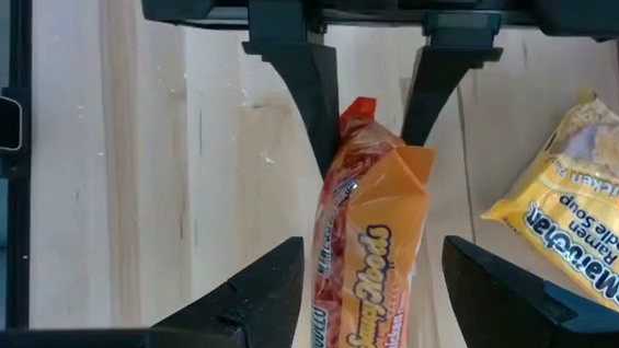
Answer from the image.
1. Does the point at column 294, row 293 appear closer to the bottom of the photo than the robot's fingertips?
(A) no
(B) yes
(B)
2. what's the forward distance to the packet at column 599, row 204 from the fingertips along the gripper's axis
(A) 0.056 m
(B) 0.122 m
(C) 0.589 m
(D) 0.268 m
(B)
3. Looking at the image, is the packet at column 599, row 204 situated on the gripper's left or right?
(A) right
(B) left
(A)
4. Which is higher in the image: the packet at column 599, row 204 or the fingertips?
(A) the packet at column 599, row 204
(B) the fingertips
(A)
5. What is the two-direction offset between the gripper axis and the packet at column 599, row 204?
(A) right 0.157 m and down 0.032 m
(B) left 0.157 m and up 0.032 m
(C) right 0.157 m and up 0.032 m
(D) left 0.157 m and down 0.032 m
(A)
